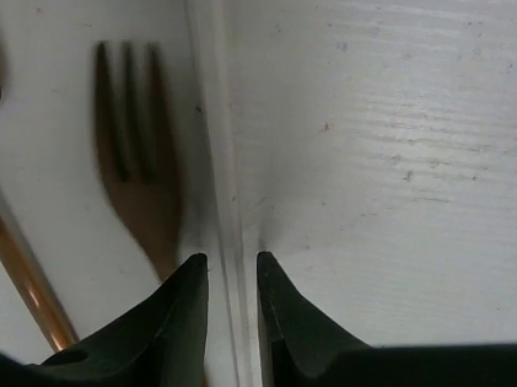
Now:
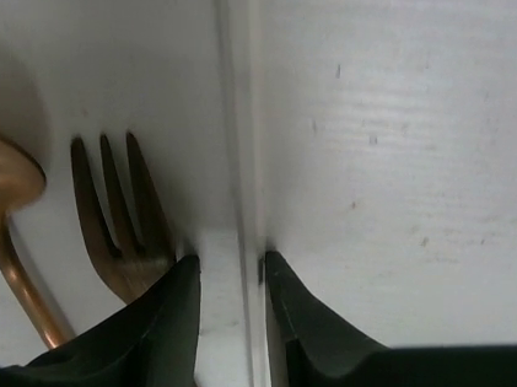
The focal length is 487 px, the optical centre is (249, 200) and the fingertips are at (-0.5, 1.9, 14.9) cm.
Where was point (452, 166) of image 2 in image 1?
[434, 80]
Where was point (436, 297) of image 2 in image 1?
[426, 248]
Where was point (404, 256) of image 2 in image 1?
[387, 192]
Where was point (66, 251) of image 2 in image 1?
[31, 173]
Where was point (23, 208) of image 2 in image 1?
out of view
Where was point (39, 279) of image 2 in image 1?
[4, 206]
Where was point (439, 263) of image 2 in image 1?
[426, 204]
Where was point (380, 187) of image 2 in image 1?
[354, 105]
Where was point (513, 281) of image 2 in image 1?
[514, 230]
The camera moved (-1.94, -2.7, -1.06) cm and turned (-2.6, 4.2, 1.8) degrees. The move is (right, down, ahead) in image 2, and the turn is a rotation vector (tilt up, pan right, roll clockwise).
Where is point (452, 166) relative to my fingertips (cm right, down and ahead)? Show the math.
Same point in image 1: (434, 80)
Lens distortion: small
With the camera's turn undone = (434, 80) rotated by (2.6, -4.2, -1.8) degrees = (392, 54)
Disparity in y = 54 - 166 = -112 px
Pixels from centre = 54 - 200 = -146 px
Depth = (focal length * move down - pixels from centre * move ahead) / disparity = (487 * (-2.7) - (-146) * (-1.06)) / (-112) = (-1314.9 - 154.76) / (-112) = -1469.66 / (-112) = 13.1 cm
Right of the camera = (x - centre x) * depth / focal length = (452 - 249) * 13.1 / 487 = 5.5 cm
Down from the camera = (y - centre y) * depth / focal length = (166 - 200) * 13.1 / 487 = -0.9 cm
Offset = (right, down, depth) - fingertips = (5.5, -0.9, 13.1) - (-0.5, 1.9, 14.9) = (6.0, -2.8, -1.8) cm
Between the fingers? no
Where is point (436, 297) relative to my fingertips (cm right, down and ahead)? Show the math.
Same point in image 1: (426, 248)
Lens distortion: small
With the camera's turn undone = (426, 248) rotated by (2.6, -4.2, -1.8) degrees = (387, 220)
Disparity in y = 220 - 297 = -77 px
Pixels from centre = 220 - 200 = 20 px
Depth = (focal length * move down - pixels from centre * move ahead) / disparity = (487 * (-2.7) - 20 * (-1.06)) / (-77) = (-1314.9 - (-21.2)) / (-77) = -1293.7 / (-77) = 16.8 cm
Right of the camera = (x - centre x) * depth / focal length = (436 - 249) * 16.8 / 487 = 6.5 cm
Down from the camera = (y - centre y) * depth / focal length = (297 - 200) * 16.8 / 487 = 3.3 cm
Offset = (right, down, depth) - fingertips = (6.5, 3.3, 16.8) - (-0.5, 1.9, 14.9) = (7.0, 1.4, 1.9) cm
Between the fingers? no
